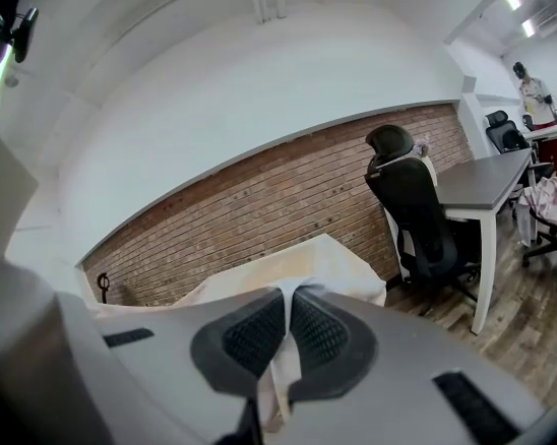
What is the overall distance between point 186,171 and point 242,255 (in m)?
0.749

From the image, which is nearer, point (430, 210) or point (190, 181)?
point (430, 210)

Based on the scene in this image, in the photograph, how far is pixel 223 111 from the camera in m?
0.934

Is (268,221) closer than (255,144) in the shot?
No

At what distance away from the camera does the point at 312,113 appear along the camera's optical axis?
0.896 meters

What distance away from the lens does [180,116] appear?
0.955 meters

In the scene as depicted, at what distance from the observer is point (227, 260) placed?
1.179 meters

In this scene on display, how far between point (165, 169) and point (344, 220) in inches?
55.96

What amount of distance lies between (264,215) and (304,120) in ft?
2.407

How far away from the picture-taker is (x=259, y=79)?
2.927ft

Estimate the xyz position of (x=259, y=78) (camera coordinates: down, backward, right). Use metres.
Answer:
(-1.087, -0.891, -0.164)

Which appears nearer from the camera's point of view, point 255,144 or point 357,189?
point 255,144

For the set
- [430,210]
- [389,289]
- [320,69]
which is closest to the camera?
[430,210]

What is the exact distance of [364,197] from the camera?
3.470ft

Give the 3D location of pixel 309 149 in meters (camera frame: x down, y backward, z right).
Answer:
(-0.542, -1.054, 0.227)

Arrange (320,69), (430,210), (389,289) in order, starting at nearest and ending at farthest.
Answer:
(430,210)
(320,69)
(389,289)

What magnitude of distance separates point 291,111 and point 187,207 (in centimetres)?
108.4

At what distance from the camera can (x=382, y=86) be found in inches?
32.22

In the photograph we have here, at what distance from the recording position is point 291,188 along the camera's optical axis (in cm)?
109.1

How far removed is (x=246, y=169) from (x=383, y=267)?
1.363 m

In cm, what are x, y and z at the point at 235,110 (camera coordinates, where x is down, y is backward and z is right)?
(-79.9, -92.9, -32.4)

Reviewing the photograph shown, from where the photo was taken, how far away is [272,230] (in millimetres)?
1129

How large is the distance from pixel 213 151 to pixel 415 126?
1.761 m
